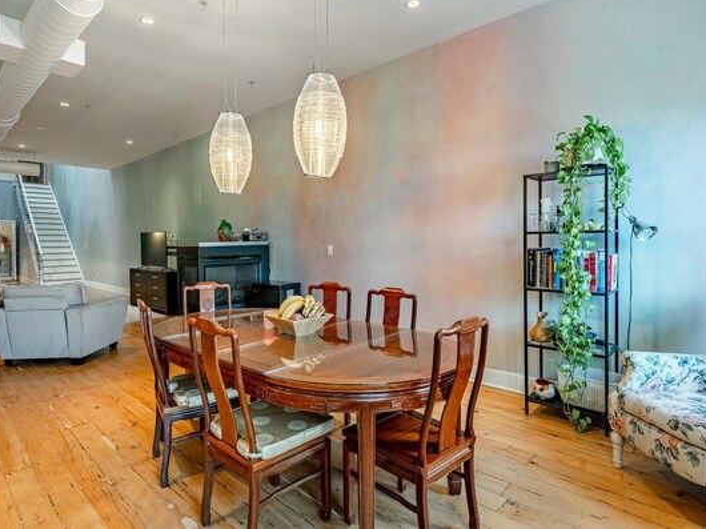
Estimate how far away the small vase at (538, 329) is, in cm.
306.2
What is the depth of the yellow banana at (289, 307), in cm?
247.9
